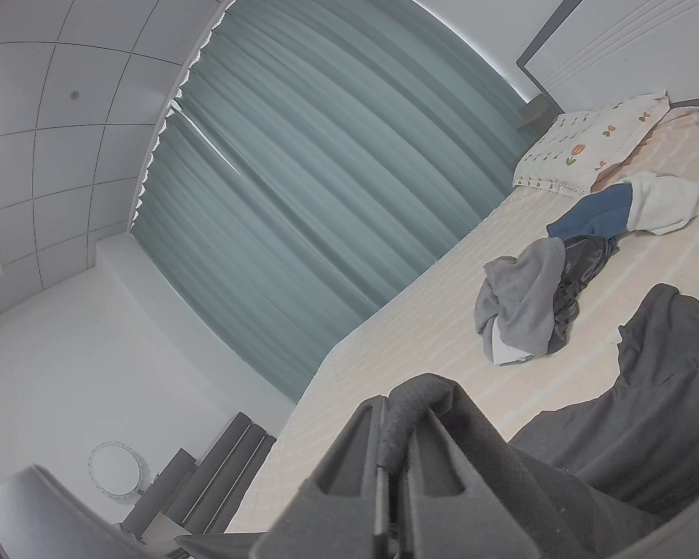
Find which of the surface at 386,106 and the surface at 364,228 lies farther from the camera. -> The surface at 364,228 is further away.
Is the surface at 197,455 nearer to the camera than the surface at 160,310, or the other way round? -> the surface at 197,455
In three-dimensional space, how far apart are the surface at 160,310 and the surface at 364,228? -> Around 2.30 m.
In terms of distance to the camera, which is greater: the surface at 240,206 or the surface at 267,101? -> The surface at 240,206 is the farther one.
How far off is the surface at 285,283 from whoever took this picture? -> Depth: 2.11 m.
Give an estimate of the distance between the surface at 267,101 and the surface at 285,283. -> ~1.39 m
